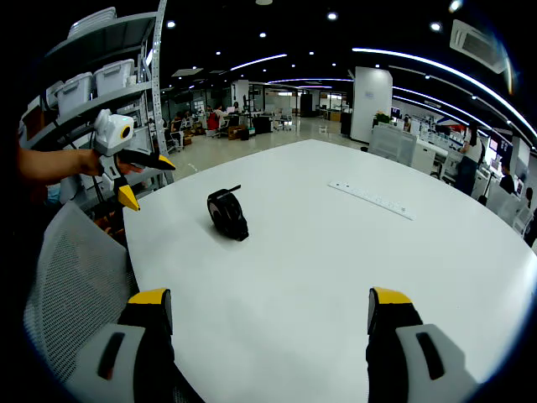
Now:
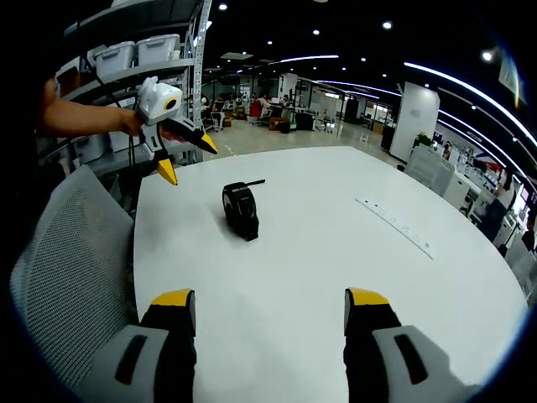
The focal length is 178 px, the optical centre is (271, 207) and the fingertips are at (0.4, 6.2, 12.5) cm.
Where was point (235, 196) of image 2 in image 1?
[221, 202]
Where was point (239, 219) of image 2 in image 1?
[228, 223]
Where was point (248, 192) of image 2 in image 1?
[232, 196]
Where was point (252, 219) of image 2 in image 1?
[240, 220]
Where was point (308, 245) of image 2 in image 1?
[295, 233]
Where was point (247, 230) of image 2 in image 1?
[238, 231]
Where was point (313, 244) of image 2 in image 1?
[300, 232]
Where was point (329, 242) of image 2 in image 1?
[314, 227]
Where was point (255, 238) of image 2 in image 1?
[246, 237]
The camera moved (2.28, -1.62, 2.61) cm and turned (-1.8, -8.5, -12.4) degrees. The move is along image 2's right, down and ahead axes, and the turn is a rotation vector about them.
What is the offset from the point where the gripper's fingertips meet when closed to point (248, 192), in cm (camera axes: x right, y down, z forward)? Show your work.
Same point in image 1: (232, 196)
Lens distortion: too large to triangulate
Depth by eye ≈ 31.5 cm
Right of the camera = (x - centre x) * depth / focal length = (248 - 271) * 31.5 / 178 = -4.1 cm
Down from the camera = (y - centre y) * depth / focal length = (192 - 207) * 31.5 / 178 = -2.7 cm
Offset = (right, down, depth) - fingertips = (-4.1, -2.7, 31.5) - (0.4, 6.2, 12.5) = (-4.5, -8.9, 19.0) cm
Between the fingers? no
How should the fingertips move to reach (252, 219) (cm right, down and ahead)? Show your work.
Same point in image 1: (240, 220)
Lens distortion: small
With the camera's turn undone = (240, 220) rotated by (1.8, 8.5, 12.4) degrees = (265, 210)
Disparity in x = 265 - 252 = 13 px
Pixels from centre = 265 - 271 = -6 px
Depth = (focal length * move right - pixels from centre * move ahead) / disparity = (178 * 2.28 - (-6) * 2.61) / 13 = (405.84 - (-15.66)) / 13 = 421.5 / 13 = 32.4 cm
Right of the camera = (x - centre x) * depth / focal length = (252 - 271) * 32.4 / 178 = -3.5 cm
Down from the camera = (y - centre y) * depth / focal length = (219 - 207) * 32.4 / 178 = 2.2 cm
Offset = (right, down, depth) - fingertips = (-3.5, 2.2, 32.4) - (0.4, 6.2, 12.5) = (-3.9, -4.0, 19.9) cm
Between the fingers? no
